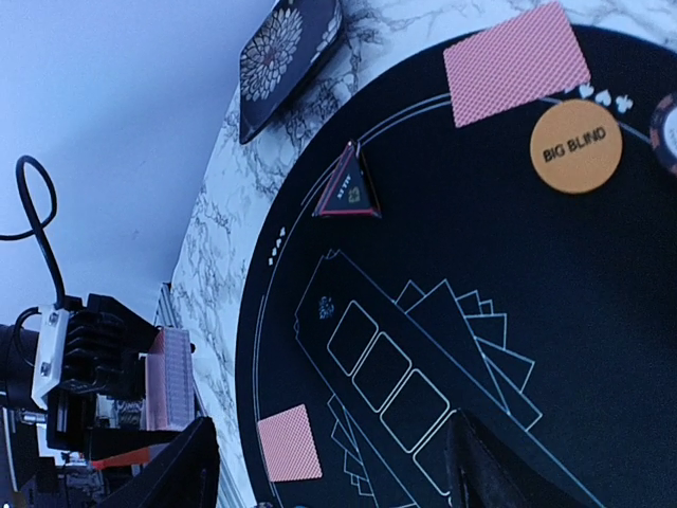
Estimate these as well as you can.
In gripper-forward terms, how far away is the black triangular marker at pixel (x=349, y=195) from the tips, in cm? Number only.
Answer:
19.6
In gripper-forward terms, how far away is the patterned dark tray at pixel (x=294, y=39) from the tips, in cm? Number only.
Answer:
39.3
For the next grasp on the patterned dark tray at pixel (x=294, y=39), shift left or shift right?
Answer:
left
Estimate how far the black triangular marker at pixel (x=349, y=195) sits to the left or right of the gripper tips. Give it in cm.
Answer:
right 1.4
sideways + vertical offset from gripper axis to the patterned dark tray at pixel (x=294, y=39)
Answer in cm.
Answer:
left 4.1 / up 14.6
